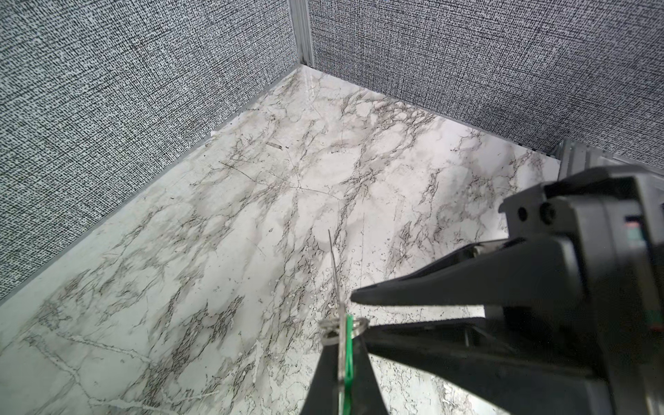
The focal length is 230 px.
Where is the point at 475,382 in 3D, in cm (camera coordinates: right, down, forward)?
(4.7, 5.6, 8.1)

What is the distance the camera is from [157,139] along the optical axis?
1.629ft

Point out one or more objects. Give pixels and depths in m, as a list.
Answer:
- green plastic tag (348, 359): 0.075 m

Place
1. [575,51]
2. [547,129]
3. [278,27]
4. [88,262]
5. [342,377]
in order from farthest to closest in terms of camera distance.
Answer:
[278,27] → [547,129] → [575,51] → [88,262] → [342,377]

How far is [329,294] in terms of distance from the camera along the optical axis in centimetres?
36.6

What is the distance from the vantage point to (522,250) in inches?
3.13

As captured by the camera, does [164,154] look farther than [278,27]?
No

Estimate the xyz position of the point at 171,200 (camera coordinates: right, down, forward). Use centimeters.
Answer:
(-34.0, -2.4, 46.3)

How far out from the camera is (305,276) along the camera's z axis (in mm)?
381

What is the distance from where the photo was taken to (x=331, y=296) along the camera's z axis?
0.366m

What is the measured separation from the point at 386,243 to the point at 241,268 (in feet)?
0.820

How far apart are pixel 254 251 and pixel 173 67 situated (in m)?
0.397

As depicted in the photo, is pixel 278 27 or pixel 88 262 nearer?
pixel 88 262

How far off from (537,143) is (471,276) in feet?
2.203

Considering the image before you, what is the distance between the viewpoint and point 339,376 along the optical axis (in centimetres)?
6.9

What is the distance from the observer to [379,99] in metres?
0.610

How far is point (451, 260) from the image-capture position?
12.3cm

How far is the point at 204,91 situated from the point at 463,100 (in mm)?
633
